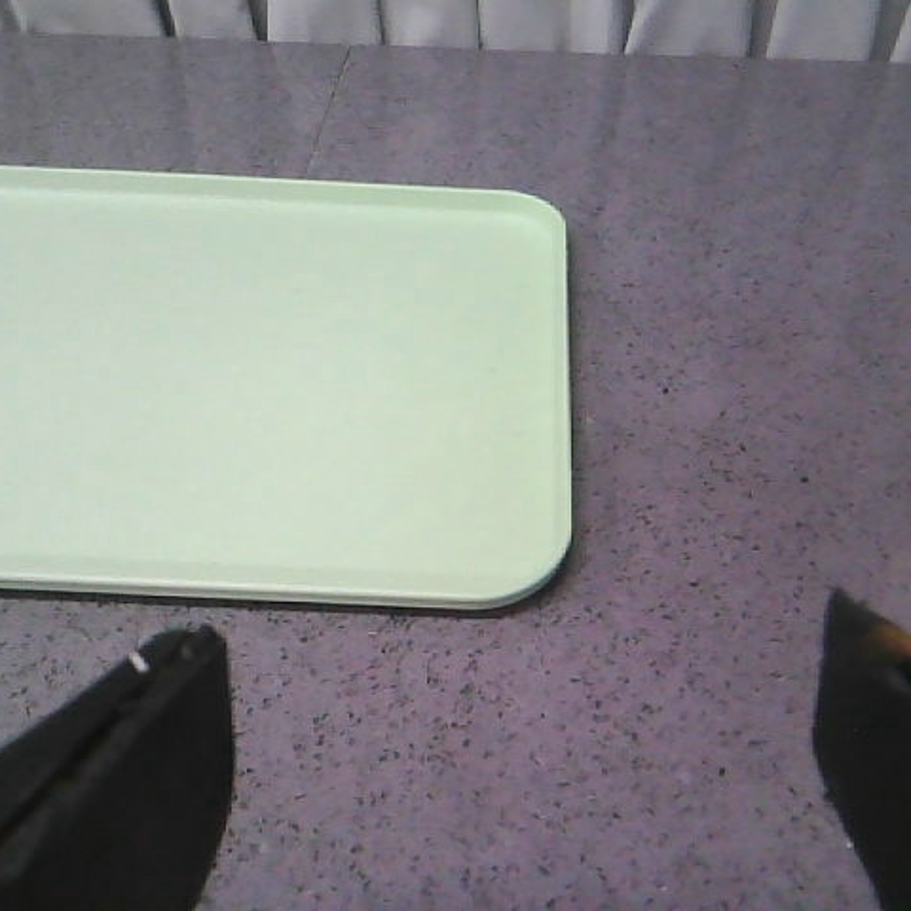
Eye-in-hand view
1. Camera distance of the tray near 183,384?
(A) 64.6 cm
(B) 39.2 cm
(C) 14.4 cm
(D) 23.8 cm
(B)
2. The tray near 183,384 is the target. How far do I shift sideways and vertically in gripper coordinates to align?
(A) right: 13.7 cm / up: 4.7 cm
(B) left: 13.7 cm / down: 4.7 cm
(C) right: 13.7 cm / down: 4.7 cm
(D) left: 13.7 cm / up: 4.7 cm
(B)
